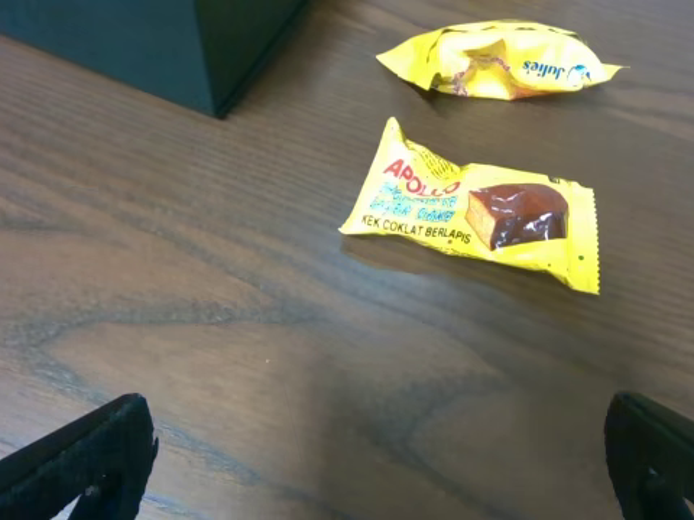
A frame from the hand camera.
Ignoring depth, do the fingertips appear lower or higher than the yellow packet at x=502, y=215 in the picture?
lower
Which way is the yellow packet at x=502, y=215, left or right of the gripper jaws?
right
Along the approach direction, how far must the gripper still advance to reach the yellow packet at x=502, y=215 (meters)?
approximately 0.113m
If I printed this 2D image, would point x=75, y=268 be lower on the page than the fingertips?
no
